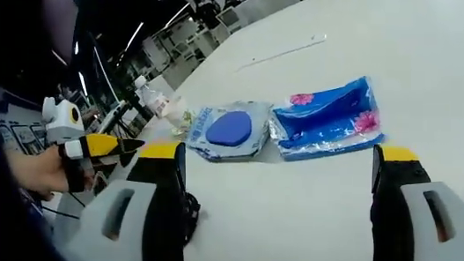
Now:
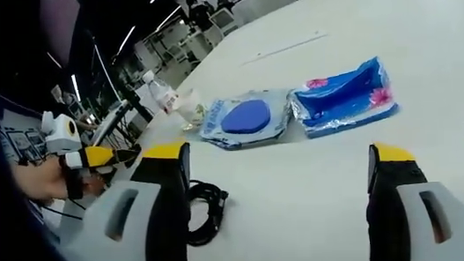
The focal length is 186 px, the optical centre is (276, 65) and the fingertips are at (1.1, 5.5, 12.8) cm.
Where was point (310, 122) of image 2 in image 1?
[287, 143]
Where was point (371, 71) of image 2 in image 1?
[359, 93]
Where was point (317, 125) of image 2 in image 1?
[294, 148]
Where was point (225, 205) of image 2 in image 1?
[199, 216]
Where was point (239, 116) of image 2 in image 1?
[223, 127]
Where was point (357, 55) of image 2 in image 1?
[350, 67]
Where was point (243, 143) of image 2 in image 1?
[222, 156]
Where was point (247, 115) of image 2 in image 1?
[230, 126]
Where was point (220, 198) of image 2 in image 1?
[193, 210]
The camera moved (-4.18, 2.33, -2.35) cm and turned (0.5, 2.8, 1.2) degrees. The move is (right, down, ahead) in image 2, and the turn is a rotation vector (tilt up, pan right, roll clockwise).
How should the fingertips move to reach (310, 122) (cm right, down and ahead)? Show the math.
In image 1: (287, 143)
Lens distortion: small
Corrected for the turn = (287, 143) rotated by (-0.5, -2.8, -1.2) degrees = (280, 145)
Parallax in x = 280 - 310 = -30 px
Pixels from centre = 280 - 276 = 4 px
Depth = (focal length × move right - pixels from centre × move ahead) / parallax = (186 × (-4.18) - 4 × (-2.35)) / (-30) = (-777.48 - (-9.4)) / (-30) = -768.08 / (-30) = 25.6 cm
Right of the camera ≈ 4.8 cm
Down from the camera ≈ 8.2 cm
From the fingertips = (right, down, depth) - fingertips = (4.8, 8.2, 25.6) - (1.1, 5.5, 12.8) = (3.7, 2.7, 12.8) cm
Would the fingertips close on that exact spot? no
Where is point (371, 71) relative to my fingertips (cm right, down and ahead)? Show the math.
In image 1: (359, 93)
Lens distortion: too large to triangulate
Depth ≈ 22.6 cm
Right of the camera ≈ 12.7 cm
Down from the camera ≈ 0.9 cm
From the fingertips = (right, down, depth) - fingertips = (12.7, 0.9, 22.6) - (1.1, 5.5, 12.8) = (11.6, -4.6, 9.8) cm
Would the fingertips close on that exact spot? no
